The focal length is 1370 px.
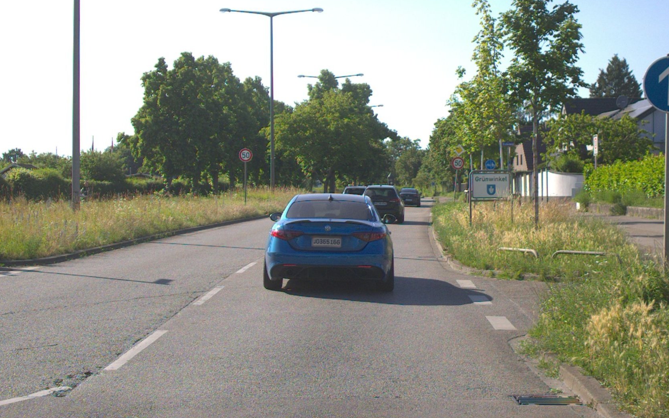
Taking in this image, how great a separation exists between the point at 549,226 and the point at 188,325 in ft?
45.4

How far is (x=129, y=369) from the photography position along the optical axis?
11797 millimetres

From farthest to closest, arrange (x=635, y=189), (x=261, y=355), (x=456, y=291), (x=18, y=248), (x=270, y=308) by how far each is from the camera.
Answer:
(x=635, y=189), (x=18, y=248), (x=456, y=291), (x=270, y=308), (x=261, y=355)

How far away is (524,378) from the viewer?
1166 cm

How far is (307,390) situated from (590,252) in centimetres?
1312

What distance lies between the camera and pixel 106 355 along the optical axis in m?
12.6

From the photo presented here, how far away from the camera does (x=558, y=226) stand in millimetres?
28552

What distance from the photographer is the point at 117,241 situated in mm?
31455

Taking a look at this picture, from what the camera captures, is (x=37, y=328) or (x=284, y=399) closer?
(x=284, y=399)

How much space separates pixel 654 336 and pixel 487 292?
9.57m

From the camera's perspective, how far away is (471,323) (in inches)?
631

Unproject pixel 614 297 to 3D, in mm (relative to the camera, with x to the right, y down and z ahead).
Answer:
(2750, 866, 13436)

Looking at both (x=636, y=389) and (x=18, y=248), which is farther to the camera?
(x=18, y=248)

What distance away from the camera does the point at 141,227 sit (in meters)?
35.1

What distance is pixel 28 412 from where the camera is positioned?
31.4ft

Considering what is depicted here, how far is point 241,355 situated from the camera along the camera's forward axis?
499 inches

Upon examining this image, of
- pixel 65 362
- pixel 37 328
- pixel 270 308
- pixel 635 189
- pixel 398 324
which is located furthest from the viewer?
pixel 635 189

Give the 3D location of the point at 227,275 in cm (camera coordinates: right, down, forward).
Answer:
(-180, 111, 2298)

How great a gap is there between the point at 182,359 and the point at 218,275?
10613 mm

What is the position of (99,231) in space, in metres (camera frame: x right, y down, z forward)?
(-5.37, 0.52, 31.31)

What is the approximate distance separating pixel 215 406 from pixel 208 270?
557 inches

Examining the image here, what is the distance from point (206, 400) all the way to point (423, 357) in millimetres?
3302

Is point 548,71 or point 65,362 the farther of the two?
point 548,71
